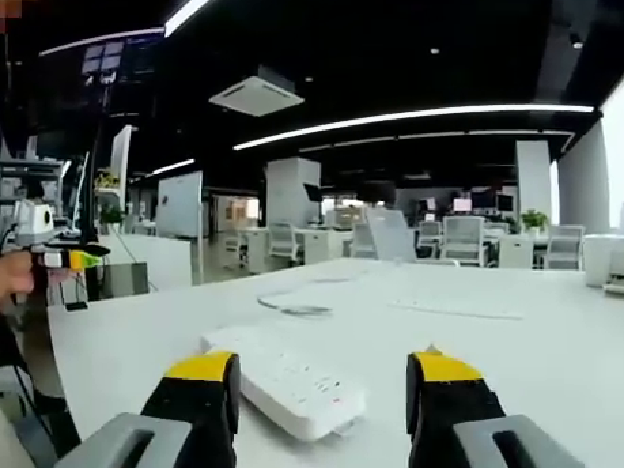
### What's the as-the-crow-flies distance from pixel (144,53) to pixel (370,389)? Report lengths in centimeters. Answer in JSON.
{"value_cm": 109.9}

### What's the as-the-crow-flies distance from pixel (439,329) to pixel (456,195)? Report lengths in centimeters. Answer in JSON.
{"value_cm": 552.6}

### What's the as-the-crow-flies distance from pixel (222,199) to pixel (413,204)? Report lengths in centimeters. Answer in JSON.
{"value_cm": 384.7}

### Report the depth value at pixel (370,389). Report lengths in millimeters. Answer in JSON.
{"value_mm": 269}

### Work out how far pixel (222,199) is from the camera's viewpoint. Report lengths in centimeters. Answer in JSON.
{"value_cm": 551.6}

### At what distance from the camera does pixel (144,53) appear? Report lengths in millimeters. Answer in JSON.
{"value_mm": 712}

